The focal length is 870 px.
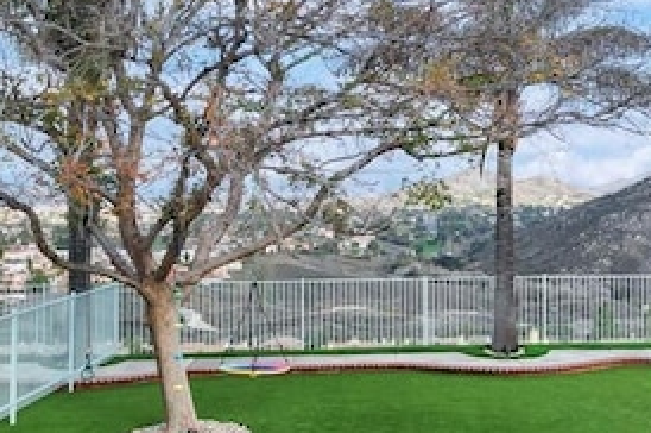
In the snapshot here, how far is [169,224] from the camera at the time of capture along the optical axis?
8.82 meters

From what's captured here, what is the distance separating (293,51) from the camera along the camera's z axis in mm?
8050

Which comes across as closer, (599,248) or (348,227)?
(348,227)

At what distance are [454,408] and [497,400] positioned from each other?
0.68 m

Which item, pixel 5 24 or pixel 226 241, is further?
pixel 226 241

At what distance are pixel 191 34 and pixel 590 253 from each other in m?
11.5

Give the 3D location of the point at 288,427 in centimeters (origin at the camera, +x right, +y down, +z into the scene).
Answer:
(-35, 212, 890)

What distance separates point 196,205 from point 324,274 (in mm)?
6728

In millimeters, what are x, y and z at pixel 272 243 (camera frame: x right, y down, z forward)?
(-472, 260, 8302)

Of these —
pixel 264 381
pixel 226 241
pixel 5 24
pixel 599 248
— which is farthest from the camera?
pixel 599 248

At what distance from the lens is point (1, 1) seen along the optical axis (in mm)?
7822

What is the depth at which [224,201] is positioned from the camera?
8638mm

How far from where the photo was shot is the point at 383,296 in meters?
14.4

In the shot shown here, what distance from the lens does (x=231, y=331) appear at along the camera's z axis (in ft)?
47.9

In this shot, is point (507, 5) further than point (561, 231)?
No

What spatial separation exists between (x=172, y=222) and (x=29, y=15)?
213 centimetres

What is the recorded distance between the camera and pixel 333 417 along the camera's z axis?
9264 mm

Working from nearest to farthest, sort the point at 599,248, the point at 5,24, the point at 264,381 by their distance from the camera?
the point at 5,24 → the point at 264,381 → the point at 599,248

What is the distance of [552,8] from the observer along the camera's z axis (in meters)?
11.2

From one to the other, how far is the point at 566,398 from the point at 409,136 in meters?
3.95

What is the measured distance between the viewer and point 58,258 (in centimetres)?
818

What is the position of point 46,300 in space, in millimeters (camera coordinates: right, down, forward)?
(-3135, 978, 10567)

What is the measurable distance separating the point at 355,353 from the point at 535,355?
9.25 feet
